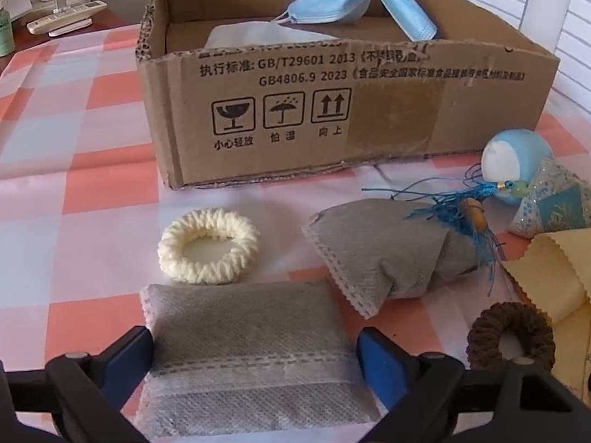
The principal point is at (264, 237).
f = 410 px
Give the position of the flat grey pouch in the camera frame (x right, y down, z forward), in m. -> (-0.002, 0.038, 0.139)
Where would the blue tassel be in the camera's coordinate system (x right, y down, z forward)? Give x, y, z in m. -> (0.092, -0.011, 0.171)
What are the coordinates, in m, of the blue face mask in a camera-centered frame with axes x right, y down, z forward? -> (0.094, -0.206, 0.310)
